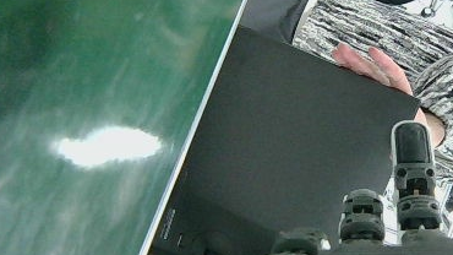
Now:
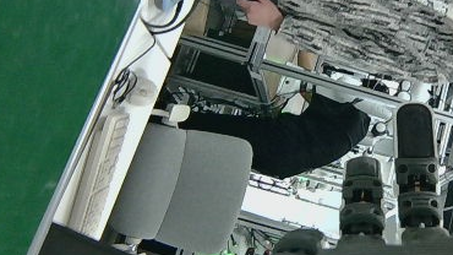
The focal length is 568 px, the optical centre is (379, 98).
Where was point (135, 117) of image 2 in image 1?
out of view
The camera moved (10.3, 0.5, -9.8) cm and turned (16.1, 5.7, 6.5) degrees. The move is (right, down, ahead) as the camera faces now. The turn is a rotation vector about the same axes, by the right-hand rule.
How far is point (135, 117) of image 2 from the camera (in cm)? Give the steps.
Match in image 1: out of view, so can't triangulate
Depth ≈ 117.3 cm
